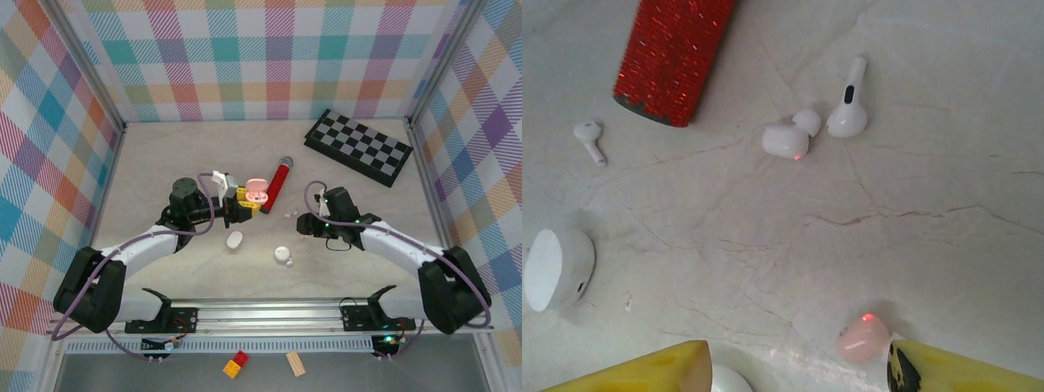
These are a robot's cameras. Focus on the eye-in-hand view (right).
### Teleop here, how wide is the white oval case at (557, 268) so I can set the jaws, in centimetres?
~4.7 cm

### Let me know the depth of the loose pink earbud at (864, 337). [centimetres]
~13.8 cm

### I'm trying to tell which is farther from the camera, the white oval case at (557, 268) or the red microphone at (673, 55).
the white oval case

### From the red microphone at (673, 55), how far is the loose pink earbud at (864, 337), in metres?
~0.148 m

